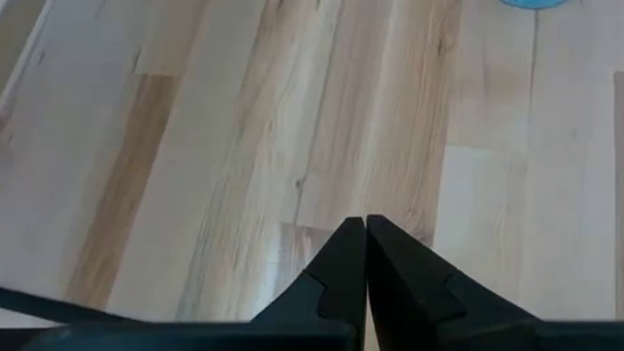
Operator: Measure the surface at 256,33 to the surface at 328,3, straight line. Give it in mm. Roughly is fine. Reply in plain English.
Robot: The Euclidean distance from the surface at 256,33 to the surface at 328,3 measures 52 mm.
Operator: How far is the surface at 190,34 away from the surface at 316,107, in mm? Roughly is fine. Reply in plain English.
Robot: Measured point to point, the surface at 190,34 and the surface at 316,107 are 110 mm apart.
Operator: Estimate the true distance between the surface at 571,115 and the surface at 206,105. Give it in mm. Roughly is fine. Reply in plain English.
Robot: From the surface at 571,115 to the surface at 206,105 it is 218 mm.
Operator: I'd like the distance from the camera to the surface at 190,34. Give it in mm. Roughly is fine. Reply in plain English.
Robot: The estimated depth of the surface at 190,34 from the camera is 305 mm.
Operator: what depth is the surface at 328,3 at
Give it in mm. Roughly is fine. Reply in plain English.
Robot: Relative to the camera, the surface at 328,3 sits at a depth of 291 mm.
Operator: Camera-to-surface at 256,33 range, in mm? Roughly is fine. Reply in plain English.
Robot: The photo places the surface at 256,33 at a depth of 294 mm.
